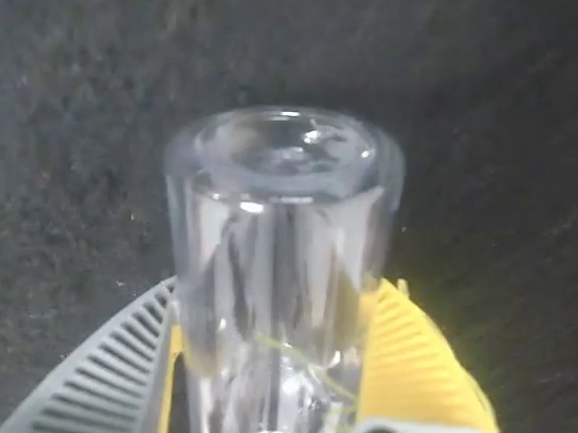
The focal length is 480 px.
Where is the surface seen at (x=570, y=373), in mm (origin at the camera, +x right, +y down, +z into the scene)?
(88, 49, 157)

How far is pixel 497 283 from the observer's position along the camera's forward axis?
0.14 metres

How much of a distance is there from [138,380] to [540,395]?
0.13 m

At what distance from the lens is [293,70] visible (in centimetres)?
10.6

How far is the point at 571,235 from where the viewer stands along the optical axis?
131 millimetres

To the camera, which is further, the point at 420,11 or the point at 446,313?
the point at 446,313

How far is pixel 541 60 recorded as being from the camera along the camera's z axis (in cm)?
10.9

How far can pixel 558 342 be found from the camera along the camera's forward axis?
15.0 centimetres

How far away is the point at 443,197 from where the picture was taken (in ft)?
0.41

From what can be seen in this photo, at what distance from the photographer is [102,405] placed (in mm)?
99

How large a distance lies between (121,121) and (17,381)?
95 mm

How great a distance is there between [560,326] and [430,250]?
0.166 feet

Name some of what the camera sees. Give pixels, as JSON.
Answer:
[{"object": "bottle", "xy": [276, 290]}]

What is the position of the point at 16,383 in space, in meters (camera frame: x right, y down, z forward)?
(-0.085, 0.052, 0.147)

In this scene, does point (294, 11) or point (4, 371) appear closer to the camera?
point (294, 11)

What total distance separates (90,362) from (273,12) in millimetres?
87

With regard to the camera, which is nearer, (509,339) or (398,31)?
(398,31)

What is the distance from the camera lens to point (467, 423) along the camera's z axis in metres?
0.10
